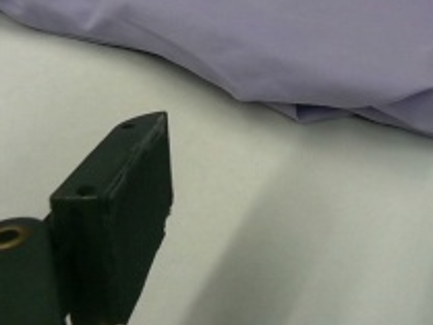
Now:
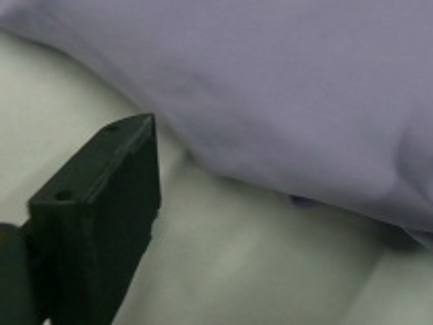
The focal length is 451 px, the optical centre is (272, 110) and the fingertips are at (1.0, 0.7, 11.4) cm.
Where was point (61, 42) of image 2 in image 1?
[133, 38]
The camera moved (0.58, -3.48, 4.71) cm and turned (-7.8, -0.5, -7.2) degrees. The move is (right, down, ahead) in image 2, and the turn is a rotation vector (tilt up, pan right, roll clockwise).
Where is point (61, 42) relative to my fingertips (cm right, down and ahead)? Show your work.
In image 1: (133, 38)
Lens distortion: small
Corrected for the turn = (133, 38) rotated by (7.8, 0.5, 7.2) degrees = (147, -44)
Disparity in x = 147 - 61 = 86 px
Pixels from centre = 147 - 272 = -125 px
Depth = (focal length · move right - pixels from centre · move ahead) / disparity = (451 · 0.58 - (-125) · 4.71) / 86 = (261.58 - (-588.75)) / 86 = 850.33 / 86 = 9.9 cm
Right of the camera = (x - centre x) · depth / focal length = (61 - 272) · 9.9 / 451 = -4.6 cm
Down from the camera = (y - centre y) · depth / focal length = (42 - 110) · 9.9 / 451 = -1.5 cm
From the fingertips = (right, down, depth) - fingertips = (-4.6, -1.5, 9.9) - (1.0, 0.7, 11.4) = (-5.6, -2.2, -1.5) cm
Between the fingers? no
